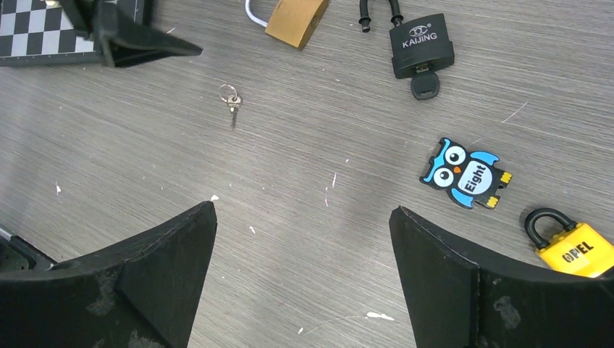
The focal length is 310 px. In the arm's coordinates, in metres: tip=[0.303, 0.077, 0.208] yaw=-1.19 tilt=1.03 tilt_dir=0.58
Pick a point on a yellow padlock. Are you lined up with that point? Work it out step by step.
Yellow padlock: at (575, 248)
Going straight down, the gripper lands at: (361, 210)
Offset right in the image ≈ 0.179 m
Offset up in the image ≈ -0.031 m
Image right, in the arm's axes = (cos(yaw), sin(yaw)) = (cos(-1.19), sin(-1.19)) = (0.372, -0.928)
Image up, in the arm's axes = (-sin(yaw), cos(yaw)) = (0.928, 0.372)
Move = offset right × image right + offset up × image up = 0.179 × (0.372, -0.928) + (-0.031) × (0.928, 0.372) = (0.038, -0.178) m
New position = tip + move = (0.303, 0.077) + (0.038, -0.178) = (0.341, -0.101) m
Distance to move = √(0.038² + (-0.178)²) = 0.182 m
Lined up (within 0.02 m)? 0.182 ≥ 0.02, so no
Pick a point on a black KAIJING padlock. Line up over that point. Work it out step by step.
Black KAIJING padlock: at (421, 47)
Going straight down, the gripper lands at: (361, 210)
Offset right in the image ≈ 0.065 m
Offset up in the image ≈ 0.155 m
Image right, in the arm's axes = (cos(yaw), sin(yaw)) = (cos(-1.19), sin(-1.19)) = (0.372, -0.928)
Image up, in the arm's axes = (-sin(yaw), cos(yaw)) = (0.928, 0.372)
Move = offset right × image right + offset up × image up = 0.065 × (0.372, -0.928) + 0.155 × (0.928, 0.372) = (0.168, -0.003) m
New position = tip + move = (0.303, 0.077) + (0.168, -0.003) = (0.471, 0.074) m
Distance to move = √(0.168² + (-0.003)²) = 0.168 m
Lined up to begin with (within 0.02 m)? 0.168 ≥ 0.02, so no
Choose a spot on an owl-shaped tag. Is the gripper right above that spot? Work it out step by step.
Owl-shaped tag: at (467, 172)
Going straight down, the gripper lands at: (361, 210)
Offset right in the image ≈ 0.102 m
Offset up in the image ≈ 0.035 m
Image right, in the arm's axes = (cos(yaw), sin(yaw)) = (cos(-1.19), sin(-1.19)) = (0.372, -0.928)
Image up, in the arm's axes = (-sin(yaw), cos(yaw)) = (0.928, 0.372)
Move = offset right × image right + offset up × image up = 0.102 × (0.372, -0.928) + 0.035 × (0.928, 0.372) = (0.070, -0.082) m
New position = tip + move = (0.303, 0.077) + (0.070, -0.082) = (0.373, -0.005) m
Distance to move = √(0.070² + (-0.082)²) = 0.108 m
Lined up (within 0.02 m)? 0.108 ≥ 0.02, so no
